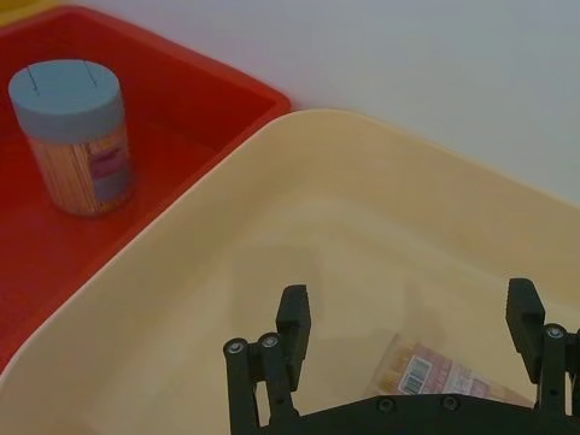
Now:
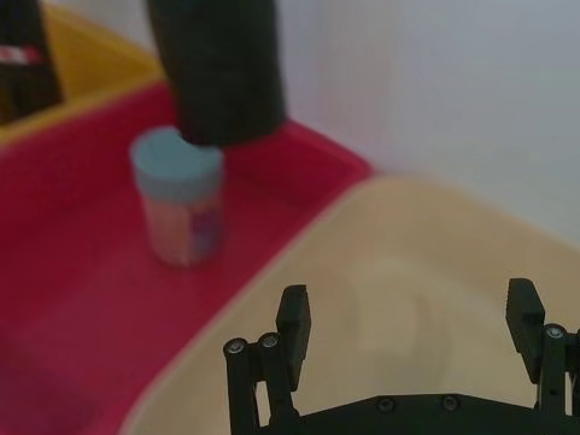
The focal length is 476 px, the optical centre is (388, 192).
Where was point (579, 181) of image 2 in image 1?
[501, 101]
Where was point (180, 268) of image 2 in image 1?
[87, 215]
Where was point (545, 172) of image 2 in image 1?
[467, 95]
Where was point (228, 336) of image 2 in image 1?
[132, 275]
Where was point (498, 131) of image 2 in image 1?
[418, 54]
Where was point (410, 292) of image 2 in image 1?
[339, 228]
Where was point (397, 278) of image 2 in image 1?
[325, 215]
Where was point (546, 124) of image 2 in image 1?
[465, 42]
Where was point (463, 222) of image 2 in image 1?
[388, 152]
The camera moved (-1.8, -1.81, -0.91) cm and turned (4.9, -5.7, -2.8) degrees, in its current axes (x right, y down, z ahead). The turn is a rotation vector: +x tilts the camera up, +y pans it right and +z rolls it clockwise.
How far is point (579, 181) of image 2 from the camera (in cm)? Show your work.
Same point in image 1: (501, 101)
Lens distortion: small
With the camera's turn undone = (501, 101) rotated by (-4.9, 5.7, 2.8) degrees = (554, 147)
Shift in y = 147 − 181 = -34 px
Pixels from centre = 147 − 192 = -45 px
Depth = (focal length × move down − pixels from centre × move ahead) ÷ shift = (476 × (-1.81) − (-45) × (-0.91)) ÷ (-34) = (-861.56 − 40.95) ÷ (-34) = -902.51 ÷ (-34) = 26.5 cm
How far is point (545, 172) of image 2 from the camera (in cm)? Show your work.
Same point in image 1: (467, 95)
Lens distortion: small
With the camera's turn undone = (467, 95) rotated by (-4.9, 5.7, 2.8) degrees = (519, 140)
Shift in y = 140 − 172 = -32 px
Pixels from centre = 140 − 192 = -52 px
Depth = (focal length × move down − pixels from centre × move ahead) ÷ shift = (476 × (-1.81) − (-52) × (-0.91)) ÷ (-32) = (-861.56 − 47.32) ÷ (-32) = -908.88 ÷ (-32) = 28.4 cm
